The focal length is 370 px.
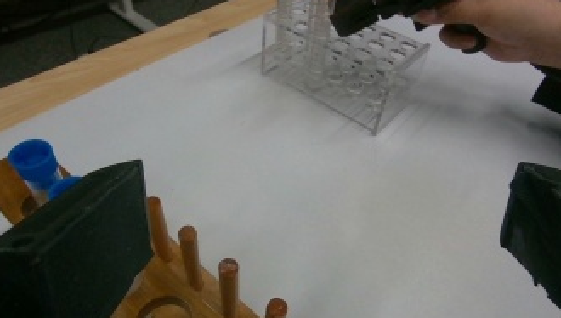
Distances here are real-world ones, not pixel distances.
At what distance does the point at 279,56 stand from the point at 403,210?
216 millimetres

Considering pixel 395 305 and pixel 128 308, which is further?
pixel 395 305

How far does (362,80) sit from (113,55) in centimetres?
32.4

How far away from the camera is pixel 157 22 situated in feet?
5.809

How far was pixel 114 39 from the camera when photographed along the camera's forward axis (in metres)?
1.633

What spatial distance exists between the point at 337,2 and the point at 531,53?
6.91 inches

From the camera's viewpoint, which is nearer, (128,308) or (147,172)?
(128,308)

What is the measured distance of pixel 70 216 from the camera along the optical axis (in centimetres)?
6.5

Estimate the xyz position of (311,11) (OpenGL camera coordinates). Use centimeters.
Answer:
(3.2, 15.2, -38.0)

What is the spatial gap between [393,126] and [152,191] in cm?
24.5

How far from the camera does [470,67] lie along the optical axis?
479 mm

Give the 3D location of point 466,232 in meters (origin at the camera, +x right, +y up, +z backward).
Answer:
(0.152, -0.060, -0.295)

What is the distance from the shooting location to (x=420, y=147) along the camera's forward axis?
364 mm

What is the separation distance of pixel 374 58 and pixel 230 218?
0.646 ft

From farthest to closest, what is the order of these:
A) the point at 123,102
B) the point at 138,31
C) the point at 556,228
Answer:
the point at 138,31 → the point at 123,102 → the point at 556,228

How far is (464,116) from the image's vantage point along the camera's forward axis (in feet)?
1.325

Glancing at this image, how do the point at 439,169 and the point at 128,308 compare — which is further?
the point at 439,169

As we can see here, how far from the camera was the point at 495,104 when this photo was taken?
0.423 m

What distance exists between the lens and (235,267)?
18.2 cm

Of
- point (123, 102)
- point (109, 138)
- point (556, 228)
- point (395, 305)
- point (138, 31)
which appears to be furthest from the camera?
point (138, 31)

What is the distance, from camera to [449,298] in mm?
255

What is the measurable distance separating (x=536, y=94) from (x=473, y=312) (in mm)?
295

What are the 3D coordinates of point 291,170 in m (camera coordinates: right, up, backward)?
(0.010, -0.011, -0.331)
